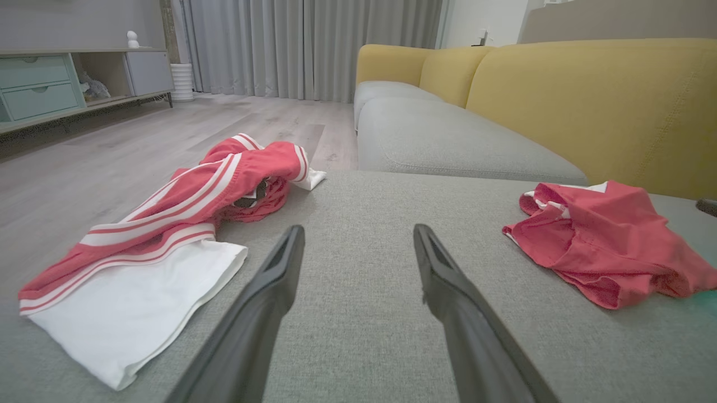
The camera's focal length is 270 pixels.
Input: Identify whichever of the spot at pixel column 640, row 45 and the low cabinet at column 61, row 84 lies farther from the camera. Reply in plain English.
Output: In this photo, of the spot at pixel column 640, row 45 and the low cabinet at column 61, row 84, the more distant one is the low cabinet at column 61, row 84.
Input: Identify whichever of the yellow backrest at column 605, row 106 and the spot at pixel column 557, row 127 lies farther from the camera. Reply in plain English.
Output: In this photo, of the yellow backrest at column 605, row 106 and the spot at pixel column 557, row 127, the more distant one is the spot at pixel column 557, row 127.
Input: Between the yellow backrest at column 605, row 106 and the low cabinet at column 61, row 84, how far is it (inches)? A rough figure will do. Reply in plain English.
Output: The direct distance between the low cabinet at column 61, row 84 and the yellow backrest at column 605, row 106 works out to 101 in.
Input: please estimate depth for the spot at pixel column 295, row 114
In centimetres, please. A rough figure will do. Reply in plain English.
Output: The distance between the lens and the spot at pixel column 295, row 114 is 265 cm.
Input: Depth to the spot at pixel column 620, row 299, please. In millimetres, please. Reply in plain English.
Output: The spot at pixel column 620, row 299 appears at a camera distance of 211 mm.
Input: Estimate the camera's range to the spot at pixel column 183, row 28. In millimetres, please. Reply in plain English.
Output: The distance between the lens and the spot at pixel column 183, row 28 is 3123 mm.
